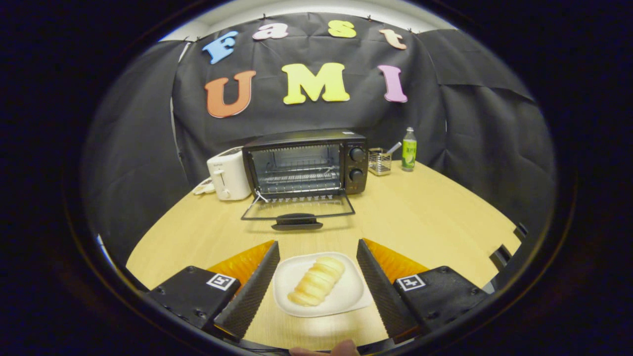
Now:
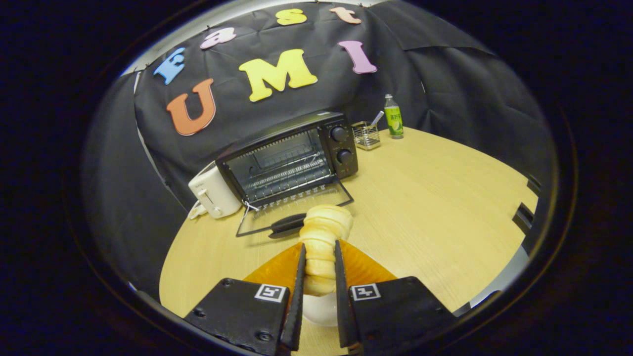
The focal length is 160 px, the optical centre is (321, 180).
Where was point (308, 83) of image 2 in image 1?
[340, 99]
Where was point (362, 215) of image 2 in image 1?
[358, 227]
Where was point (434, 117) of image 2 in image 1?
[448, 158]
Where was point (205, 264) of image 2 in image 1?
[198, 239]
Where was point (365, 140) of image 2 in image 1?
[377, 165]
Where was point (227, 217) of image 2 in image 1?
[233, 201]
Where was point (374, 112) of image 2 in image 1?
[393, 141]
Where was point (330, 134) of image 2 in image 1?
[349, 153]
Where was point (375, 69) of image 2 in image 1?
[405, 99]
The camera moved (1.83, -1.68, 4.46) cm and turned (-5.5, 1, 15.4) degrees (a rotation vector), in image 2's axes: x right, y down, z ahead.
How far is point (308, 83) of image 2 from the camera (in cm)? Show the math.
Same point in image 1: (340, 99)
Lens distortion: too large to triangulate
Estimated depth: about 63.4 cm
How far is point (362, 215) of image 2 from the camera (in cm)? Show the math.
Same point in image 1: (358, 227)
Lens distortion: too large to triangulate
Estimated depth: about 30.4 cm
